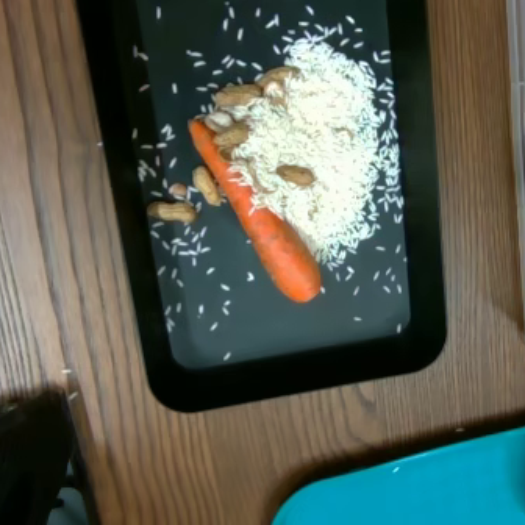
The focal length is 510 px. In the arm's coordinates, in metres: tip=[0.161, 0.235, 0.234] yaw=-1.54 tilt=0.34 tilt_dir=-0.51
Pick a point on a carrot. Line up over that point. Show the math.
Carrot: pixel (288, 261)
Going straight down, the gripper lands at: (244, 237)
Offset right in the picture: about 0.025 m
Offset up in the picture: about -0.012 m
Picture right, in the arm's axes = (cos(yaw), sin(yaw)) = (cos(-1.54), sin(-1.54)) = (0.031, -1.000)
Picture up, in the arm's axes = (-sin(yaw), cos(yaw)) = (1.000, 0.031)
Move = offset right * picture right + offset up * picture up = 0.025 * (0.031, -1.000) + (-0.012) * (1.000, 0.031) = (-0.011, -0.025) m
Target = tip + move = (0.161, 0.235) + (-0.011, -0.025) = (0.150, 0.210) m
Distance to move = sqrt((-0.011)^2 + (-0.025)^2) = 0.027 m
Lined up before moving (within 0.02 m)? 0.027 >= 0.02, so no
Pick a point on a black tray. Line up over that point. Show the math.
Black tray: pixel (285, 347)
Going straight down, the gripper lands at: (244, 237)
Offset right in the picture: about 0.027 m
Offset up in the picture: about -0.076 m
Picture right, in the arm's axes = (cos(yaw), sin(yaw)) = (cos(-1.54), sin(-1.54)) = (0.031, -1.000)
Picture up, in the arm's axes = (-sin(yaw), cos(yaw)) = (1.000, 0.031)
Move = offset right * picture right + offset up * picture up = 0.027 * (0.031, -1.000) + (-0.076) * (1.000, 0.031) = (-0.075, -0.029) m
Target = tip + move = (0.161, 0.235) + (-0.075, -0.029) = (0.086, 0.206) m
Distance to move = sqrt((-0.075)^2 + (-0.029)^2) = 0.080 m
Lined up before moving (within 0.02 m)? 0.080 >= 0.02, so no
